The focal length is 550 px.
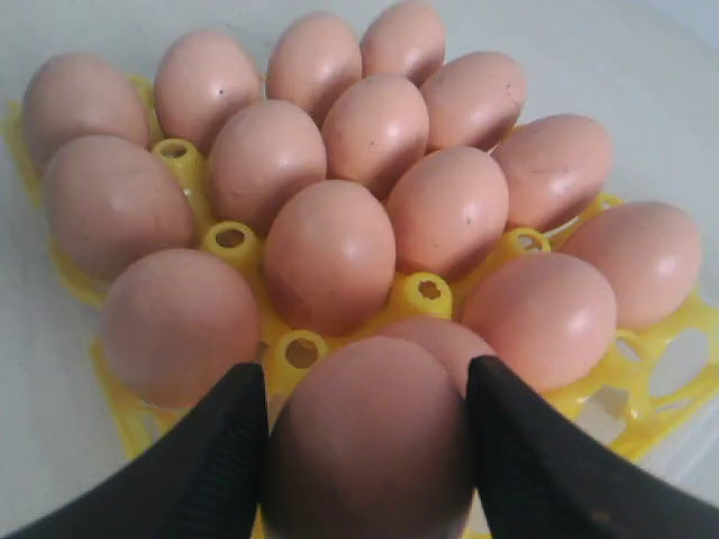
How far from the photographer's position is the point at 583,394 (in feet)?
0.559

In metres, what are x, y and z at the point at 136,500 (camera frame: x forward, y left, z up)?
(0.070, 0.028, -0.032)

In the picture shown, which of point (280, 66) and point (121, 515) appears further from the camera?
point (280, 66)

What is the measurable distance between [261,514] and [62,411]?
0.116 metres

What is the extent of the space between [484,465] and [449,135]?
0.151 meters

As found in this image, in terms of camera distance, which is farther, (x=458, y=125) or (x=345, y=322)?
(x=458, y=125)

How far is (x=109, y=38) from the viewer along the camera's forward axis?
324 mm

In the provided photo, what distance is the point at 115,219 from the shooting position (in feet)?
0.535

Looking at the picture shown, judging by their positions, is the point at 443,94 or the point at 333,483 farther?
the point at 443,94

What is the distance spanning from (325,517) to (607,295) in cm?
10.6

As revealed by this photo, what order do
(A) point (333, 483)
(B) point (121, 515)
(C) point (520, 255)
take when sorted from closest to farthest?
(B) point (121, 515)
(A) point (333, 483)
(C) point (520, 255)

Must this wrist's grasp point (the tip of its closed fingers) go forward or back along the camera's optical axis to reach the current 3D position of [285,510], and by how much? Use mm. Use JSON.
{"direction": "back", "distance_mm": 23}

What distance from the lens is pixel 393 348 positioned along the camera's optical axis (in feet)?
0.354

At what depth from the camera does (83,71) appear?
7.45 inches

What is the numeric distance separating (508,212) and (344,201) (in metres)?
0.077

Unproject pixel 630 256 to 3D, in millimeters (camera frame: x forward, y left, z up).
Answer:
(191, -93, -3)

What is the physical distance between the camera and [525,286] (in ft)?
0.533

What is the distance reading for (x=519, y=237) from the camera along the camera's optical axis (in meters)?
0.197

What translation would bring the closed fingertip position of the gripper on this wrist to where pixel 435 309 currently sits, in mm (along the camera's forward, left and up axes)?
(51, -23, 15)

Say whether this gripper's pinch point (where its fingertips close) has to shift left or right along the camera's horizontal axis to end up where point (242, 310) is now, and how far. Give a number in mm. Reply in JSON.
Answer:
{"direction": "left", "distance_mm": 33}

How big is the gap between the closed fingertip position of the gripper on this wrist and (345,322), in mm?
49

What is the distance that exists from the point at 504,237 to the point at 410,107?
5.9 centimetres

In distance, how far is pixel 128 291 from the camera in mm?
143

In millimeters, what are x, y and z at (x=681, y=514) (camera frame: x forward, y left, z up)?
(63, -37, -30)

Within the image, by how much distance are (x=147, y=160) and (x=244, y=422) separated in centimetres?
10.6

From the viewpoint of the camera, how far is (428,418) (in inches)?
3.86

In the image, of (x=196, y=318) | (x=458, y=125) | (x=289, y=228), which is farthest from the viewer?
(x=458, y=125)
